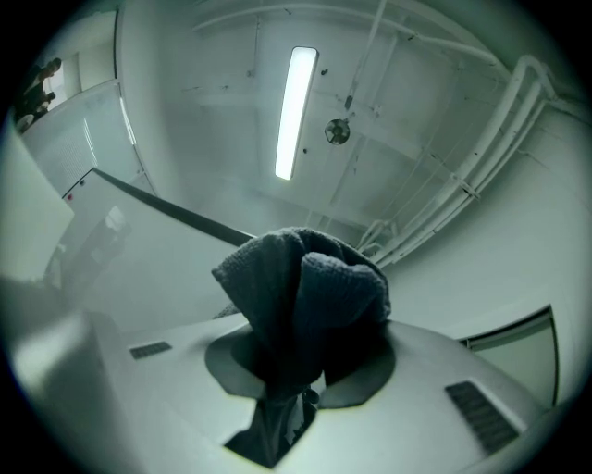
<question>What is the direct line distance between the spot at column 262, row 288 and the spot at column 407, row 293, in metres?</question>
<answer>2.09m</answer>
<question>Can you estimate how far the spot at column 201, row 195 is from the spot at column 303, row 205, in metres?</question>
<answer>2.22m</answer>
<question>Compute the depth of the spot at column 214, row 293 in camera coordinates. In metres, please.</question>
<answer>0.12m</answer>
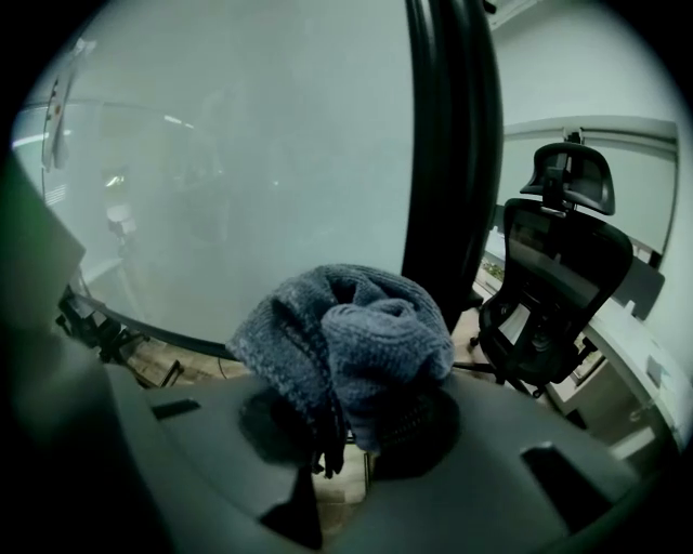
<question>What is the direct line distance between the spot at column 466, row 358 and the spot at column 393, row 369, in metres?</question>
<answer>1.32m</answer>
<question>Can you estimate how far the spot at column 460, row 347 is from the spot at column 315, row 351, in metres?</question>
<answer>1.40m</answer>
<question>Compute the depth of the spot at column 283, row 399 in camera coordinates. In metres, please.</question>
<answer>0.06m</answer>
